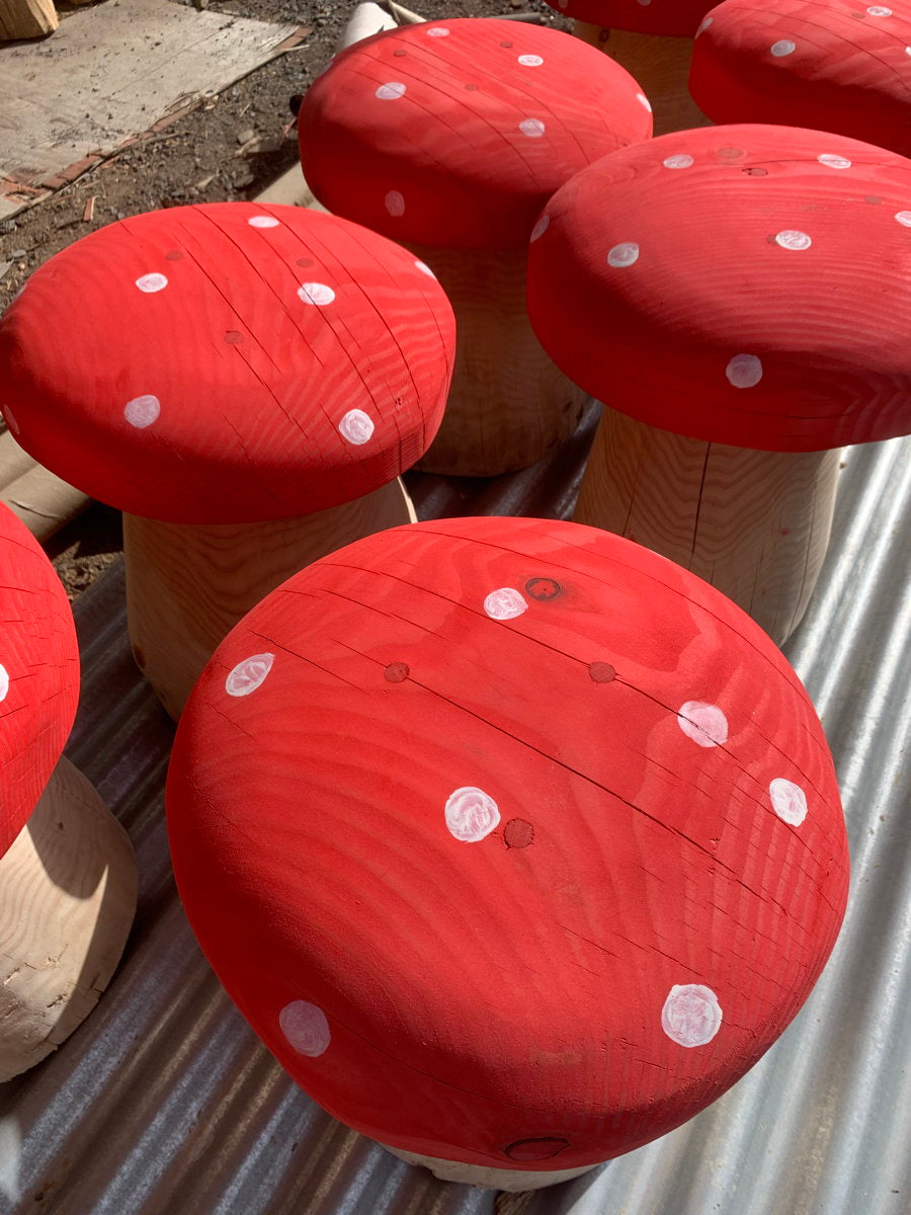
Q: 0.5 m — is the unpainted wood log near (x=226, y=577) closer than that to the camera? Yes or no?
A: No.
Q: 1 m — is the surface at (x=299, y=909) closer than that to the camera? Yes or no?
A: Yes.
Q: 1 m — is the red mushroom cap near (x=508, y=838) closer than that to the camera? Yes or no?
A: Yes.
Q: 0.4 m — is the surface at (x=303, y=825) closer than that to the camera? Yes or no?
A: No.
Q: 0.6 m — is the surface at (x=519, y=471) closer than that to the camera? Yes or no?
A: No.
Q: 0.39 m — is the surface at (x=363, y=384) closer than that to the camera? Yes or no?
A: No.
